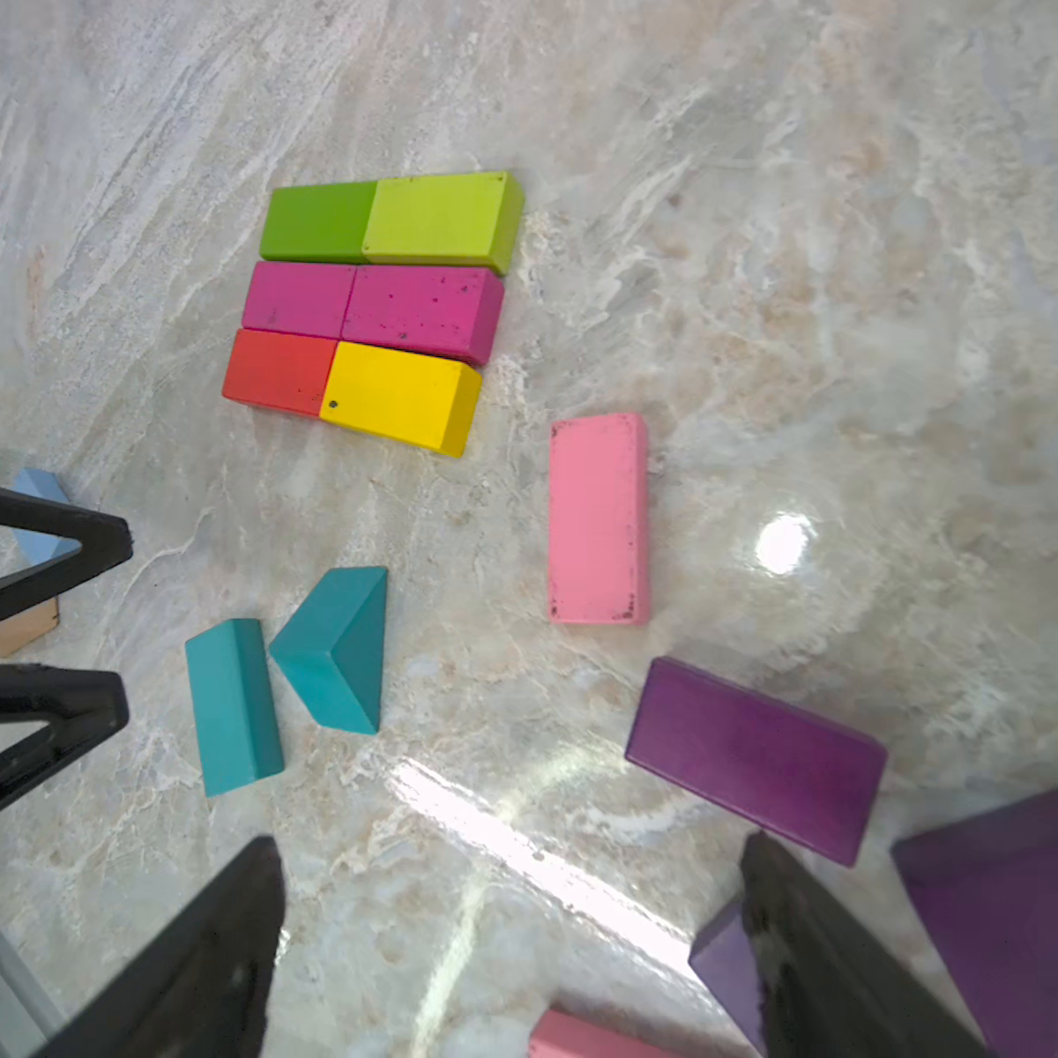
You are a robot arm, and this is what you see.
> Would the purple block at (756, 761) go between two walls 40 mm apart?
Yes
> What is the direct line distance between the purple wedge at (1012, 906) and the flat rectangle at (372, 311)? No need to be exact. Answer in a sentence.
The segment joining the purple wedge and the flat rectangle has a length of 243 mm.
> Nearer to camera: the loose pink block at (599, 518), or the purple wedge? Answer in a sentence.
In this photo, of the loose pink block at (599, 518) and the purple wedge, the one closer to the camera is the purple wedge.
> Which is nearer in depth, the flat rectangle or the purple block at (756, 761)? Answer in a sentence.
Looking at the flat rectangle and the purple block at (756, 761), what sits nearer the lens is the purple block.
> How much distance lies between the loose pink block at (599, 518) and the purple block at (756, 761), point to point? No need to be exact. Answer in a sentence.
The actual distance between the loose pink block at (599, 518) and the purple block at (756, 761) is close to 75 mm.
